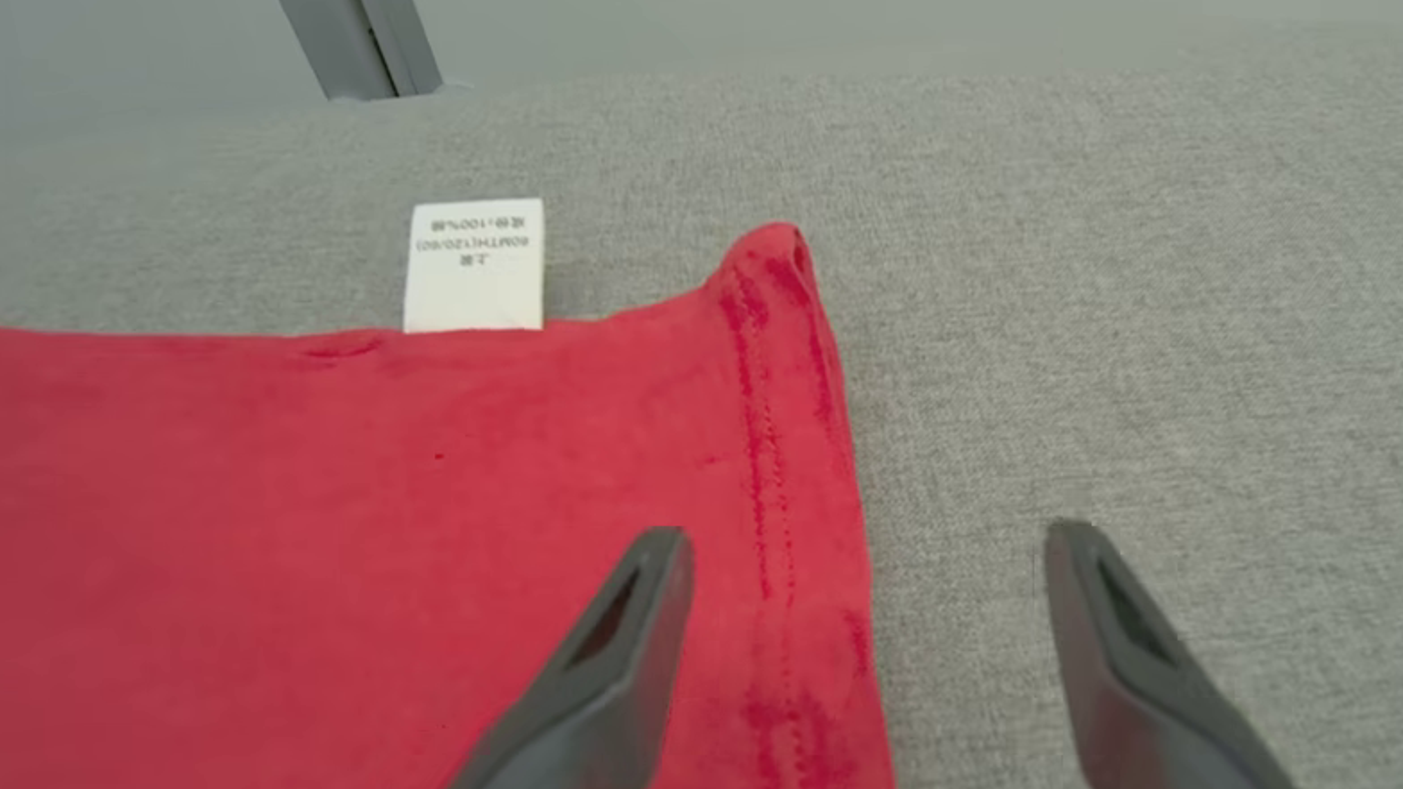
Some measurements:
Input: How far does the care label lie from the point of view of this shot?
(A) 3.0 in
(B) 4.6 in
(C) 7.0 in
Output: C
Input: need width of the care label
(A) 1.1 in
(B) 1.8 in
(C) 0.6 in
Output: A
